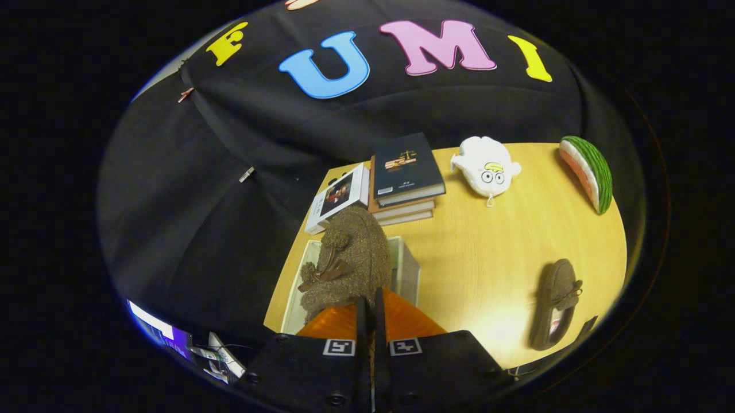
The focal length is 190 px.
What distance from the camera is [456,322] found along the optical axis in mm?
294

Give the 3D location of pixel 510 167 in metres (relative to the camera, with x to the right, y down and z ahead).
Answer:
(0.361, -0.141, 0.385)

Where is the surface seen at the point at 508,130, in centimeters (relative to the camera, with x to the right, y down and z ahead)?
(56.4, -39.9, 55.9)

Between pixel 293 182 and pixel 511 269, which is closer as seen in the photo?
pixel 511 269

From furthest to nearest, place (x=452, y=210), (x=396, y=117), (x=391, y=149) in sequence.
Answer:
(x=396, y=117) → (x=391, y=149) → (x=452, y=210)

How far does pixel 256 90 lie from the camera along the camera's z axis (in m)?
0.53

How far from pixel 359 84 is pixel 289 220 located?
93.4 cm

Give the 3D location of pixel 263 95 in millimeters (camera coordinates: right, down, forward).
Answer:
(-483, -597, 558)

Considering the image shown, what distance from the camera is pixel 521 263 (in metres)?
0.30

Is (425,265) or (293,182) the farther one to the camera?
(293,182)

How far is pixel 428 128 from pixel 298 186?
0.76 meters

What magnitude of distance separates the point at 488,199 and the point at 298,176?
2.980ft

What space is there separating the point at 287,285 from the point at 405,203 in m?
0.47

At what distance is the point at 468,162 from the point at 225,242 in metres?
1.08

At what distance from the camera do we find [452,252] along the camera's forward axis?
0.40 metres

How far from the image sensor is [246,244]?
2.706 ft

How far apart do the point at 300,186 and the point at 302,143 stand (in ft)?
1.03

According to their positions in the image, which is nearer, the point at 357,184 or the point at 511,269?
the point at 511,269

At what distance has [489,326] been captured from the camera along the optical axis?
255mm

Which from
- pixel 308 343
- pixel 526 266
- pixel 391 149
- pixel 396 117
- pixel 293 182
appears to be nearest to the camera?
pixel 308 343

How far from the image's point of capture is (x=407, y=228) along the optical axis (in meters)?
0.49

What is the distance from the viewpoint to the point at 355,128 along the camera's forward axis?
706 millimetres

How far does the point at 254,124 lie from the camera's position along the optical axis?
26.74 inches
